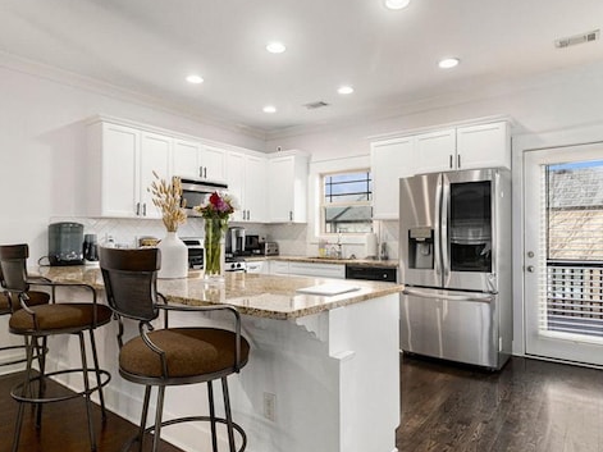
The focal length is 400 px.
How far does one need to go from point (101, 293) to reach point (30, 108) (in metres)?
2.16

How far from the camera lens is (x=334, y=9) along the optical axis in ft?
9.29

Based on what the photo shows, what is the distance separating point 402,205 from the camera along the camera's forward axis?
4.22 meters

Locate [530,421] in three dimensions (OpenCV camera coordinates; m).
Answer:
(1.49, 1.27, 2.58)

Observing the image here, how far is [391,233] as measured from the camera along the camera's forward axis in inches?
196

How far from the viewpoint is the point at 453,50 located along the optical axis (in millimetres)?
3461

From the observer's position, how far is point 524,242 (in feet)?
13.2

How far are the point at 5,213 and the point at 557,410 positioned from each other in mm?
4685

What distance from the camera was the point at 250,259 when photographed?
16.6 ft

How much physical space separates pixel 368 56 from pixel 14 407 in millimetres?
3867

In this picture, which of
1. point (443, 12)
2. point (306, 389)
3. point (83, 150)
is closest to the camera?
point (306, 389)

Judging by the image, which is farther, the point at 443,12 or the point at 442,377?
the point at 442,377

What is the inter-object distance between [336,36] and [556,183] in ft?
8.27

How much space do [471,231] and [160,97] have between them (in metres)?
3.67

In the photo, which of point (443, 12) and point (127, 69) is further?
point (127, 69)

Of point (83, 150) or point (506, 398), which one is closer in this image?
point (506, 398)

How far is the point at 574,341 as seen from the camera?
3.72 metres

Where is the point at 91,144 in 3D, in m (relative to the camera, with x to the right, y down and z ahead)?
(-2.10, -0.82, 4.10)

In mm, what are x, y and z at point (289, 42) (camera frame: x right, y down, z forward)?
(-92, -1490, 3335)

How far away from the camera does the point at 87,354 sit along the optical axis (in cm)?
309

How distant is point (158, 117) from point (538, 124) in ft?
13.5

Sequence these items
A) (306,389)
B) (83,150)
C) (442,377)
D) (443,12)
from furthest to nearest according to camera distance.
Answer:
(83,150)
(442,377)
(443,12)
(306,389)

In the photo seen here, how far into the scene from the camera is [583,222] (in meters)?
3.73
